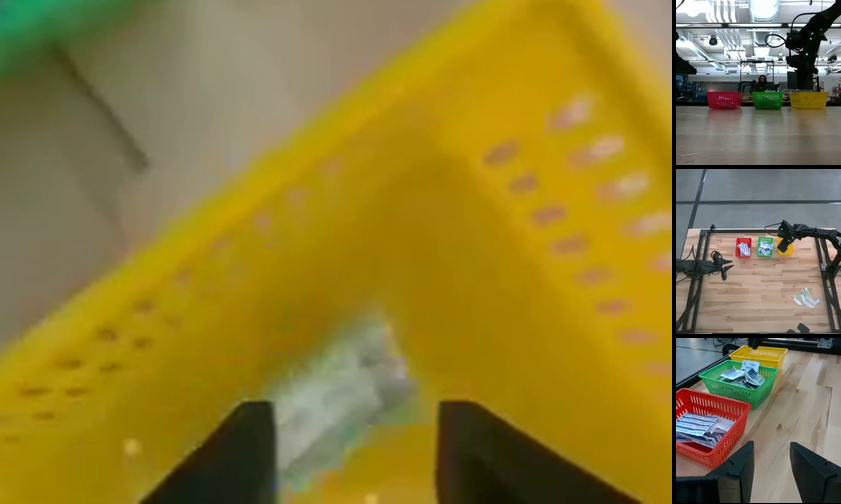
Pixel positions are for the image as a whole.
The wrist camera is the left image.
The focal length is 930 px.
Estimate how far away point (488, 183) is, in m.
0.18
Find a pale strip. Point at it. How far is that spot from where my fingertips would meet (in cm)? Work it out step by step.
Where the fingertips would meet: pixel (380, 458), depth ≈ 10.9 cm
Pale strip: pixel (340, 402), depth ≈ 17.1 cm
Forward = object depth - fingertip depth = 17.1 - 10.9 = 6.2 cm
Right of the fingertips ≈ -0.1 cm
Down from the fingertips ≈ 0.0 cm
Total distance = √(forward² + right² + down²) = √(6.2² + (-0.1)² + 0.0²) = 6.2 cm
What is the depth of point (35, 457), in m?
0.18
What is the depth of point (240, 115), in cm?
18.1
